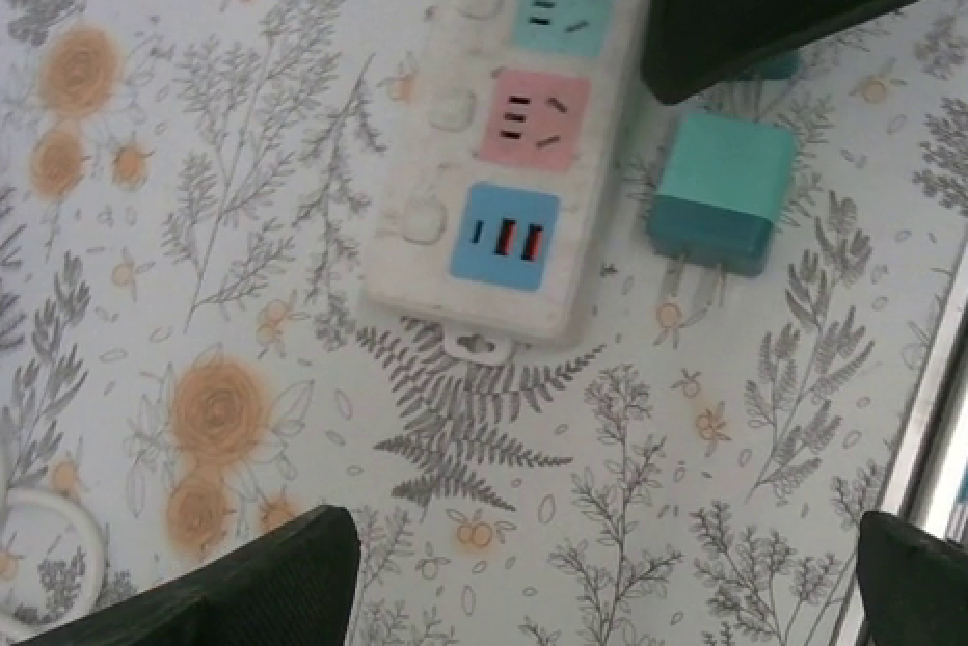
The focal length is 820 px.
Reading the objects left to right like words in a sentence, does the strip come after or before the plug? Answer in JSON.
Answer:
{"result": "before"}
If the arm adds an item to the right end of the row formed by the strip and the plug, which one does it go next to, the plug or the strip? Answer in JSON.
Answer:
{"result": "the plug"}
